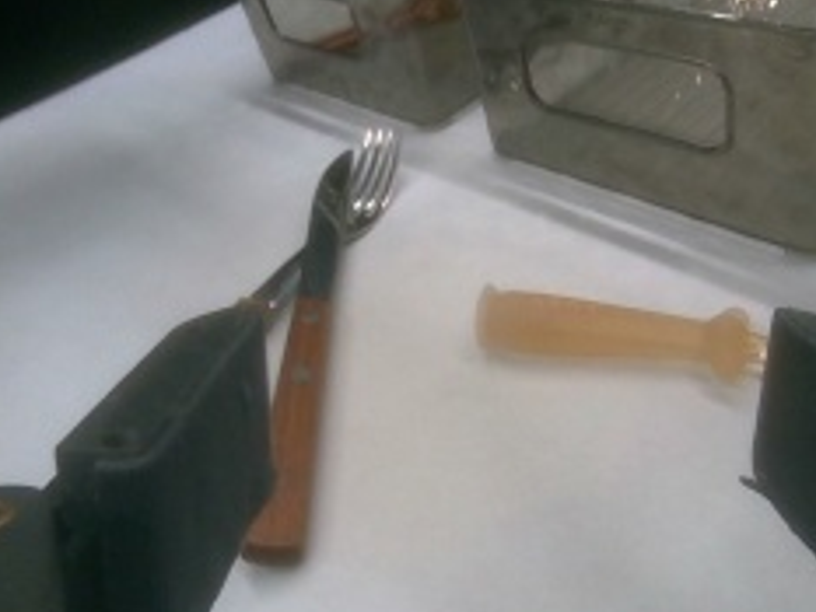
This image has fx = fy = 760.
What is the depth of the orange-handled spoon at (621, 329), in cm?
24.5
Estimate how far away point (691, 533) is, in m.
0.185
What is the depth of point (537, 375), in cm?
23.3
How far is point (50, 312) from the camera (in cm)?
32.2
